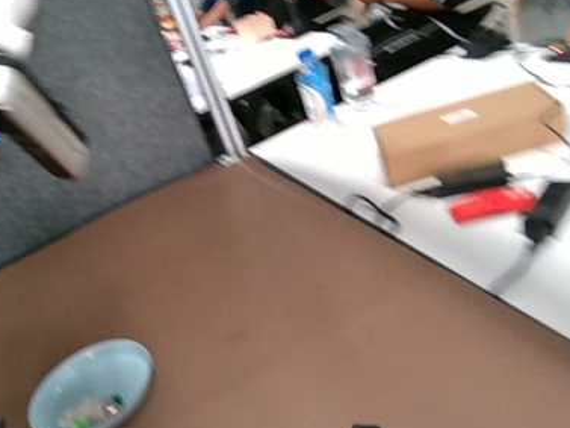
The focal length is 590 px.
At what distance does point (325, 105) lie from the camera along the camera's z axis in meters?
1.434

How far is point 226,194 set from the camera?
1.289 meters

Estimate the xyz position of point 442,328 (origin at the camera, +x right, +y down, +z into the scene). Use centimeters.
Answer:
(18.8, 13.9, 72.6)

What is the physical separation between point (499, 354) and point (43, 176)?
107.8 cm

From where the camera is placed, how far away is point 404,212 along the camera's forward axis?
995 millimetres

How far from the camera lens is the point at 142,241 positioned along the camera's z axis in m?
1.206

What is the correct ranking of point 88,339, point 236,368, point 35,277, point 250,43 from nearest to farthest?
point 236,368
point 88,339
point 35,277
point 250,43

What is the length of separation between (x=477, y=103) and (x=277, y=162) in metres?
0.436

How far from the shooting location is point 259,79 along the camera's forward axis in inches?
88.24

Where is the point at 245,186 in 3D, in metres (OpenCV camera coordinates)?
(-0.089, -0.059, 1.290)

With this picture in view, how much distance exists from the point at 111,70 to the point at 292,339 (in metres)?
0.863

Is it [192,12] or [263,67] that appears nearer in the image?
[192,12]

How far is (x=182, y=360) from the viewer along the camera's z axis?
2.686 ft

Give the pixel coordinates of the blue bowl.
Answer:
(92, 392)

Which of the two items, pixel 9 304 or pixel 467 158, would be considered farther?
pixel 9 304

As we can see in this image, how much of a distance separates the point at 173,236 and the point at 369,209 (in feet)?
1.335

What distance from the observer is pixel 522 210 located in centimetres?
90.1

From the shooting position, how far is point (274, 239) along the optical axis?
41.05 inches
